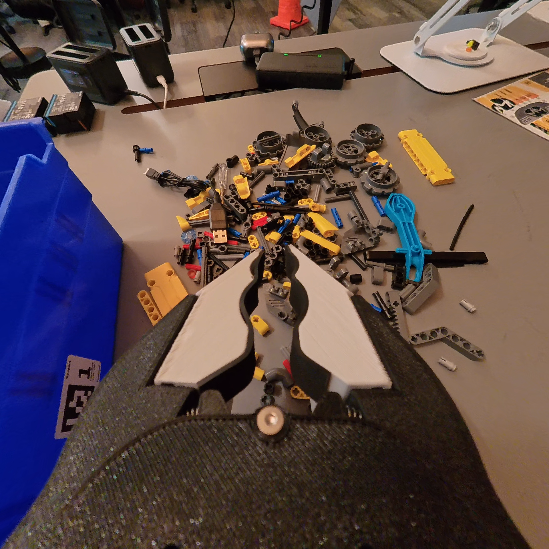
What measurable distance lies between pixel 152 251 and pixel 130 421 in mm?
187

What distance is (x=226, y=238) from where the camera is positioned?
208 mm

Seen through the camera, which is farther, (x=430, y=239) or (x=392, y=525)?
(x=430, y=239)

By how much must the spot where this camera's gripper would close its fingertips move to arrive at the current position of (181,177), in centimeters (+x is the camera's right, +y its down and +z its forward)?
(-10.5, -9.6, 10.9)

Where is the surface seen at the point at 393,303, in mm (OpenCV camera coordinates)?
(94, 23, 182)

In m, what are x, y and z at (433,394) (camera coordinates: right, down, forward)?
(0.042, 0.032, 0.061)

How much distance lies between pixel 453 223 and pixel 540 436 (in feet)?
0.56

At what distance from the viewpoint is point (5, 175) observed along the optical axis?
153 mm

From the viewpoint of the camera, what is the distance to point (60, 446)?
0.11 metres

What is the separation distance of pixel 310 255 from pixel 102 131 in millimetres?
329

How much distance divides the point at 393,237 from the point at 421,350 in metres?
0.10

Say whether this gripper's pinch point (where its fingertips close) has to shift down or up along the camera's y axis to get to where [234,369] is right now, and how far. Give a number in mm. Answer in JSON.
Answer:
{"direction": "down", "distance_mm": 42}

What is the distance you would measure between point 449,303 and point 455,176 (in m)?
0.16

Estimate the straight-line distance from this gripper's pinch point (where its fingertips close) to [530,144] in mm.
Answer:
357

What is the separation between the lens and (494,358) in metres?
0.17

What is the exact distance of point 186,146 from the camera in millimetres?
287

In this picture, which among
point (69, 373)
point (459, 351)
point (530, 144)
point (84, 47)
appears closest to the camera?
point (69, 373)

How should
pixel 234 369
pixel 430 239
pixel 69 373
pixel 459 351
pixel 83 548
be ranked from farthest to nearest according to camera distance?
pixel 430 239
pixel 459 351
pixel 69 373
pixel 234 369
pixel 83 548

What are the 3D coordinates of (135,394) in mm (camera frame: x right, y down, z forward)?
(-37, 31, 61)

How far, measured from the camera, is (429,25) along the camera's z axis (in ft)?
1.12

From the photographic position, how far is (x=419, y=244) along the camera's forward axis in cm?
19.3

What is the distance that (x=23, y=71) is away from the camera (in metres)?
1.89

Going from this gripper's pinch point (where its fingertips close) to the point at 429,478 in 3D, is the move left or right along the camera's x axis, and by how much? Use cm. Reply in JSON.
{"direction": "right", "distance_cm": 2.9}

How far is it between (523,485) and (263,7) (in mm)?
4027

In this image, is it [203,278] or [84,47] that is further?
[84,47]

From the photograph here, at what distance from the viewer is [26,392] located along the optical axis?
0.326 ft

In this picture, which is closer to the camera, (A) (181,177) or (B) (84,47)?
(A) (181,177)
